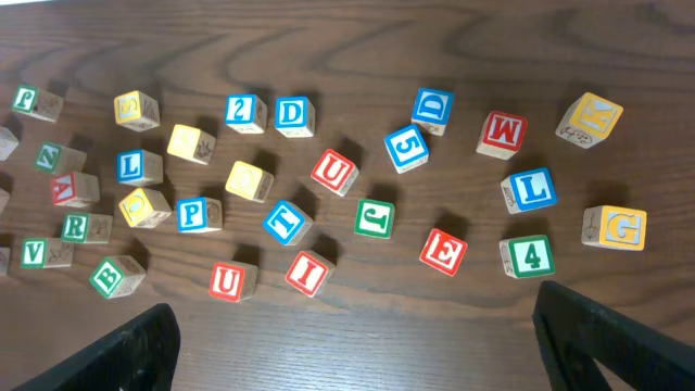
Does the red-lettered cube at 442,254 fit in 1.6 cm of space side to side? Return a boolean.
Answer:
False
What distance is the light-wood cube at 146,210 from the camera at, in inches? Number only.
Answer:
13.5
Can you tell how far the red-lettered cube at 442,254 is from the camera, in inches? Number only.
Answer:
11.2
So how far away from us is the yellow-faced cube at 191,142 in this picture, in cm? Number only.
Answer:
34.3
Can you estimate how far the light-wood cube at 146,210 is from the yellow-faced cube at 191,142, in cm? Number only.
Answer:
7.9
